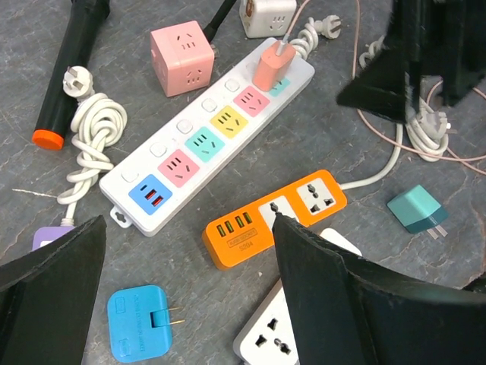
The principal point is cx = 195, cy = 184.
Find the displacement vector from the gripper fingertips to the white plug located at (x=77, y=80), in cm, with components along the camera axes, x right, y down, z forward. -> (-12.9, -13.3, 21.3)
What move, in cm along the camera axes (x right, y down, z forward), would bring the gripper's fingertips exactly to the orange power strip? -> (4.5, 3.4, 18.4)
